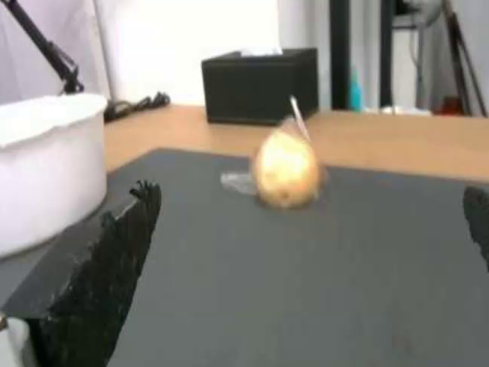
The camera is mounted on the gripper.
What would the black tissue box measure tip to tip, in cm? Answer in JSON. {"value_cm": 22.0}
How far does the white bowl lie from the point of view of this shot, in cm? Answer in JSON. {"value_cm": 34.9}
